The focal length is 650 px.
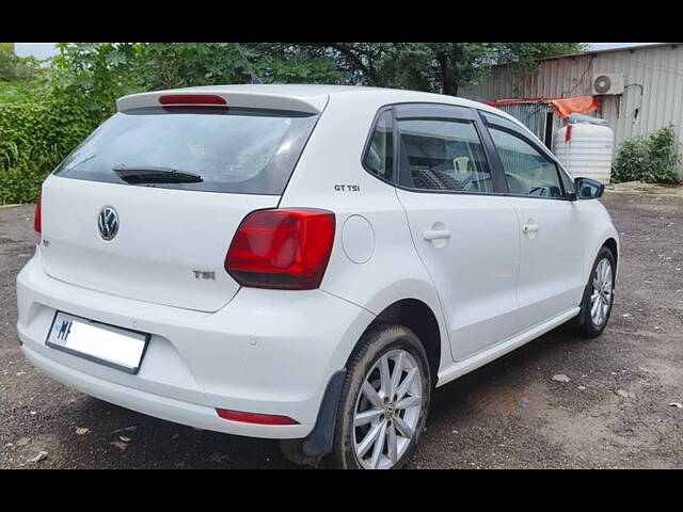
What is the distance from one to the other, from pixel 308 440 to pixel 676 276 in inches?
226

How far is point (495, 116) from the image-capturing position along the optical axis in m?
3.76

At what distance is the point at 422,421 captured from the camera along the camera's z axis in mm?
2916

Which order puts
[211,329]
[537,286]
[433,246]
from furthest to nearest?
[537,286] → [433,246] → [211,329]

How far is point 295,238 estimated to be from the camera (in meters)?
2.25

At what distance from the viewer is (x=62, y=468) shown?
2832 mm

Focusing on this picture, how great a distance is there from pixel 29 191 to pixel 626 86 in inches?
538

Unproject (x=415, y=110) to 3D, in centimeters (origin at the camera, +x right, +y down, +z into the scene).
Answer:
(36, -70, 312)

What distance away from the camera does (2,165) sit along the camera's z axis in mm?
10680

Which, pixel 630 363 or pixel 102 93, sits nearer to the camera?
pixel 630 363

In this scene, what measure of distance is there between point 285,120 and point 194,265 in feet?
2.20

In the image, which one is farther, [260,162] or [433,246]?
[433,246]

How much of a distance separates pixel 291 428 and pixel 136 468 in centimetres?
99

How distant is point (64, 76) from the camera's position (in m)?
10.8

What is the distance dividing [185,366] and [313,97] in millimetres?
1150

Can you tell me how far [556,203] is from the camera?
405 cm

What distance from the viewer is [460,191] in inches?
126

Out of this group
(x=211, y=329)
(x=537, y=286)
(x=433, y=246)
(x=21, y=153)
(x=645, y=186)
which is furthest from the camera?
(x=645, y=186)

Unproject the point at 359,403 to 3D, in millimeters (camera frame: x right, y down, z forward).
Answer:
(70, 585, 2557)

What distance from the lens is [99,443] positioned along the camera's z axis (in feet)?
10.0

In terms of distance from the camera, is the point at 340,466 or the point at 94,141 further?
the point at 94,141

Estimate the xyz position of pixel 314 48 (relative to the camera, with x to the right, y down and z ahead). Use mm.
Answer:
(-664, -5063, 15766)

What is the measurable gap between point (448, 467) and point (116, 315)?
160cm
